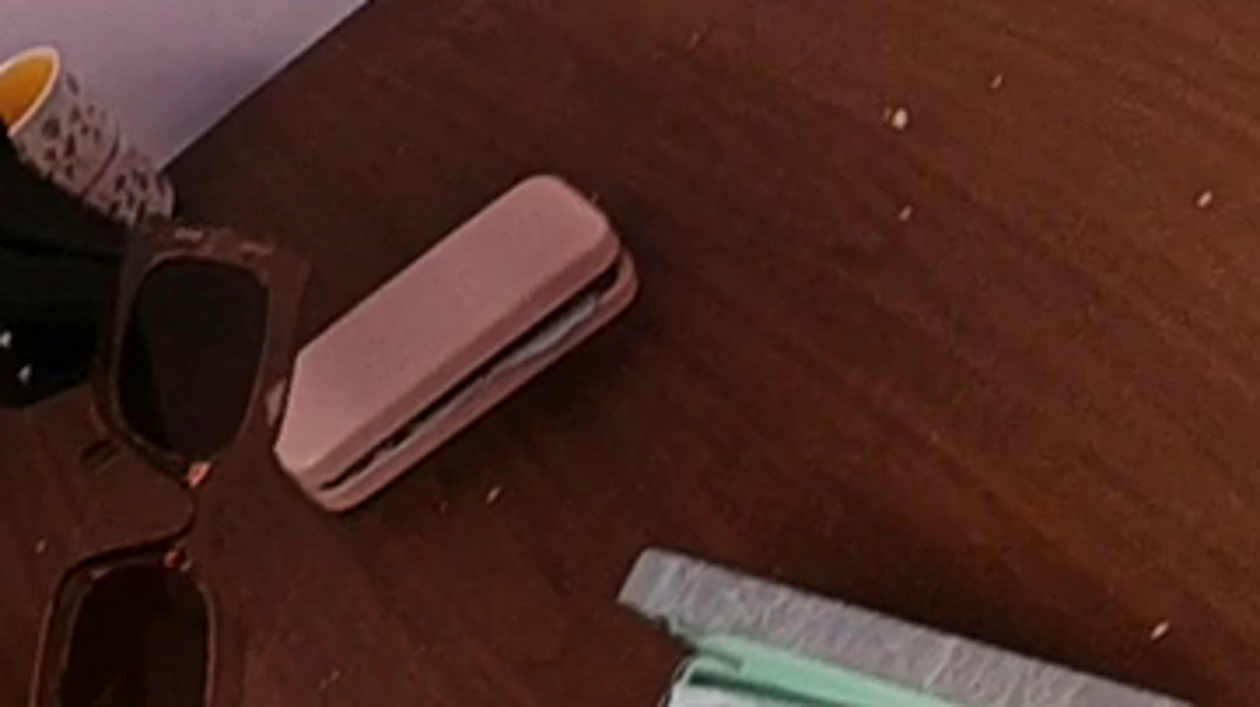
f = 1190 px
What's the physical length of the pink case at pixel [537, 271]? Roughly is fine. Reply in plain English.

I'd say 161 mm.

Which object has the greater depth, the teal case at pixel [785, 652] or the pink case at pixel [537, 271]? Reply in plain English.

It would be the pink case.

